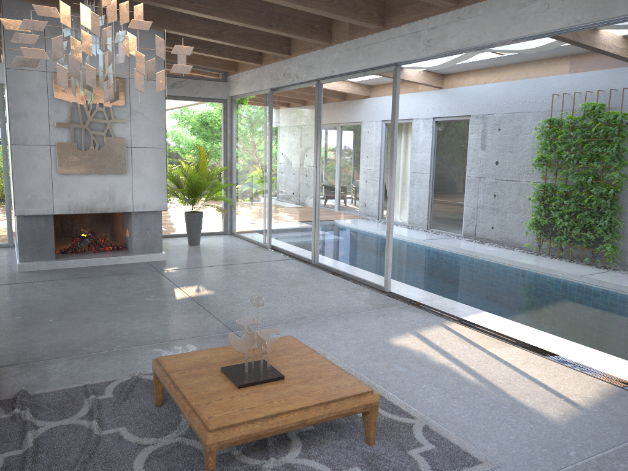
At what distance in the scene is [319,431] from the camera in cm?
337

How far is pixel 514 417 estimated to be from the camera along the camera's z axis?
3622mm

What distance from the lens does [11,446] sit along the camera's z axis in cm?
311

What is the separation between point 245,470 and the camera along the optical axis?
292 centimetres

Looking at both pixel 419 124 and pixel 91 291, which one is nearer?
pixel 91 291

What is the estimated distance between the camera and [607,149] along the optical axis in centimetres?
820

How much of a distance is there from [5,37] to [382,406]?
6.60m

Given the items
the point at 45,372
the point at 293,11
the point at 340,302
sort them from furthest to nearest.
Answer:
1. the point at 293,11
2. the point at 340,302
3. the point at 45,372

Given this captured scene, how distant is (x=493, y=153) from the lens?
1044 centimetres

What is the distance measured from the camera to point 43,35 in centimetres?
715

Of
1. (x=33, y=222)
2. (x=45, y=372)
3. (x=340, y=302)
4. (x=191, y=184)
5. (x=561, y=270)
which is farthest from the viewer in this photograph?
(x=191, y=184)

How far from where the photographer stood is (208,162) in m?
9.90

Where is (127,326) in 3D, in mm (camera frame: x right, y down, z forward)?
(-1808, 882, 5266)

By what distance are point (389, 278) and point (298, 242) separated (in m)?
2.36

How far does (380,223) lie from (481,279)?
203 cm

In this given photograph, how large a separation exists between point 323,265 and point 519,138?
4.59 m

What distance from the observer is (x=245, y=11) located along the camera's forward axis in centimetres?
661

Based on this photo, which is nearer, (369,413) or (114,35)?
(369,413)

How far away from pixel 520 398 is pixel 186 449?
234cm

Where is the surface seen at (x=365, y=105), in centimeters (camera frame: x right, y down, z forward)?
(66, -167, 696)

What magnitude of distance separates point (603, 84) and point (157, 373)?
26.6ft

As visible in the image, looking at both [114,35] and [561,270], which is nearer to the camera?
[114,35]

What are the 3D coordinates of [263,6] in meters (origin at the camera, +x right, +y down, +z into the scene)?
(-0.62, -2.83, 6.72)
